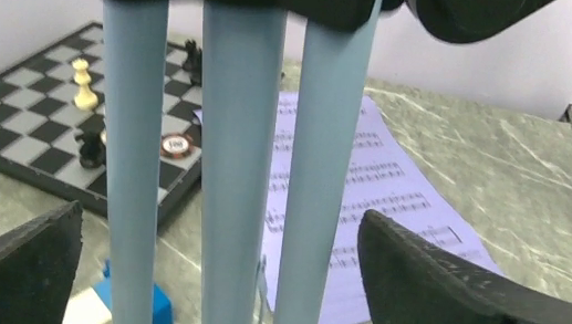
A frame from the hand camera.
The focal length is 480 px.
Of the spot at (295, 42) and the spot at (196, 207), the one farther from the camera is the spot at (295, 42).
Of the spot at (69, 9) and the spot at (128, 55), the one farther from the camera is the spot at (69, 9).
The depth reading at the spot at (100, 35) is 26.4 inches.
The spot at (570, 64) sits 25.7 inches from the camera.
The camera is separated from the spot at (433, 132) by 23.9 inches.
